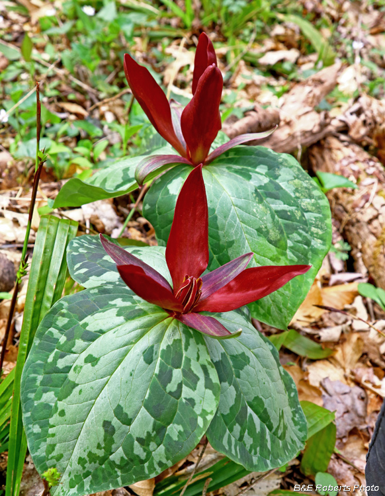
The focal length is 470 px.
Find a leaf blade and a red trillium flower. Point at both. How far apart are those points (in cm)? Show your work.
Leaf blade: pixel (253, 401), depth ≈ 20.9 cm
Red trillium flower: pixel (194, 264), depth ≈ 20.4 cm
Offset in the image plane ≈ 6.6 cm
Depth offset = 20.9 − 20.4 = 0.5 cm
Straight-line distance = √(offset in the image plane² + depth offset²) = √(6.6² + 0.5²) = 6.6 cm
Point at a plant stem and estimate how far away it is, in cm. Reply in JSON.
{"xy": [38, 124], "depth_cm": 21.0}
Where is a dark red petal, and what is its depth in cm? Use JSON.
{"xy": [188, 231], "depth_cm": 19.8}
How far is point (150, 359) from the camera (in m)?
0.191
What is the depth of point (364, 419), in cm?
31.7
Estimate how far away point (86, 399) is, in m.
0.188
